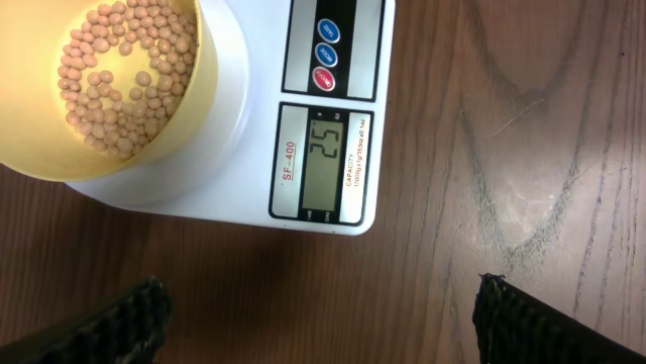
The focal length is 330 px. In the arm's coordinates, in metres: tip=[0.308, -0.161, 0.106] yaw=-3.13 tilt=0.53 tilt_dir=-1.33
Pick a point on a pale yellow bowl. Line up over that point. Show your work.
Pale yellow bowl: pixel (43, 151)
Spot straight below the gripper: (346, 246)
Error right in the picture ≈ -0.141 m
Error up in the picture ≈ 0.051 m
Picture right, in the arm's axes = (cos(yaw), sin(yaw)) = (cos(-3.13), sin(-3.13)) = (-1.000, -0.012)
Picture up, in the arm's axes = (-sin(yaw), cos(yaw)) = (0.012, -1.000)
Move = error right · picture right + error up · picture up = -0.141 · (-1.000, -0.012) + 0.051 · (0.012, -1.000) = (0.142, -0.049) m
Goal = tip + move = (0.308, -0.161) + (0.142, -0.049) = (0.450, -0.210) m
Distance to move = √(0.142² + (-0.049)²) = 0.150 m
Lined up to begin with (within 0.02 m)? 0.150 ≥ 0.02, so no
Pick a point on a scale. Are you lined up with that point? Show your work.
Scale: pixel (275, 168)
Spot straight below the gripper: (346, 246)
Error right in the picture ≈ -0.040 m
Error up in the picture ≈ 0.047 m
Picture right, in the arm's axes = (cos(yaw), sin(yaw)) = (cos(-3.13), sin(-3.13)) = (-1.000, -0.012)
Picture up, in the arm's axes = (-sin(yaw), cos(yaw)) = (0.012, -1.000)
Move = error right · picture right + error up · picture up = -0.040 · (-1.000, -0.012) + 0.047 · (0.012, -1.000) = (0.041, -0.047) m
Goal = tip + move = (0.308, -0.161) + (0.041, -0.047) = (0.349, -0.208) m
Distance to move = √(0.041² + (-0.047)²) = 0.062 m
Lined up (within 0.02 m)? 0.062 ≥ 0.02, so no
